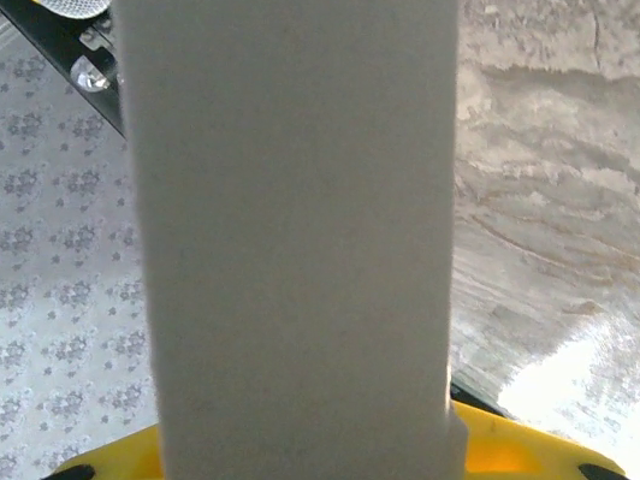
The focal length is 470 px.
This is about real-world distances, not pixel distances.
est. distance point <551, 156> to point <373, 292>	8.7cm.
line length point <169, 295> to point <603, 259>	12.6cm.
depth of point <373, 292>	5.1cm.
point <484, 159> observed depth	13.9cm.
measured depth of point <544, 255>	15.4cm.
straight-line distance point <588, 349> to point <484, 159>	9.9cm.
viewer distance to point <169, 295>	4.8cm.
